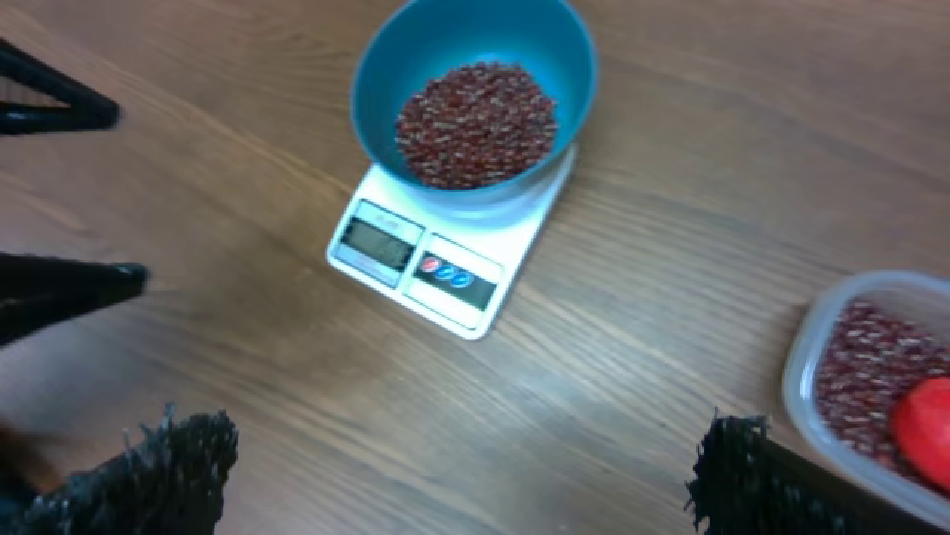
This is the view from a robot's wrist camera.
Determine the axial distance between the fingertips and the scale at column 447, row 268. Give it in m. Return JSON.
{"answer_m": 0.275}
Determine the axial distance between the fingertips and the orange-red scoop at column 928, row 433. Give it in m. Return JSON.
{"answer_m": 0.138}
The gripper needs to line up with the orange-red scoop at column 928, row 433; what side-to-side move does that take, in m? Return JSON. Use signs: + is right.
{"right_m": 0.258}
Measure the sideways offset of the scale at column 447, row 268 from the jaws. Give it in m. Return JSON. Positive means right.
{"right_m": -0.021}
